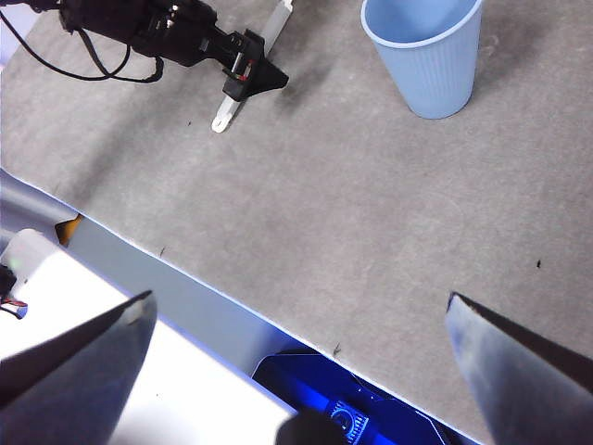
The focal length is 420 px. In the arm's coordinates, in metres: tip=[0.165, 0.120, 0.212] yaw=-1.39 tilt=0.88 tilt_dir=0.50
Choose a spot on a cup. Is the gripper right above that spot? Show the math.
Cup: pixel (421, 69)
Where the gripper would land: (403, 373)
Error right in the picture ~ 0.045 m
Error up in the picture ~ 0.192 m
Picture right, in the arm's axes = (cos(yaw), sin(yaw)) = (cos(-1.39), sin(-1.39)) = (0.180, -0.984)
Picture up, in the arm's axes = (-sin(yaw), cos(yaw)) = (0.984, 0.180)
Move = error right * picture right + error up * picture up = 0.045 * (0.180, -0.984) + 0.192 * (0.984, 0.180) = (0.197, -0.010) m
Goal = tip + move = (0.165, 0.120) + (0.197, -0.010) = (0.362, 0.110) m
Length of the move = sqrt(0.197**2 + (-0.010)**2) = 0.197 m
Lined up (within 0.02 m)? 0.197 >= 0.02, so no
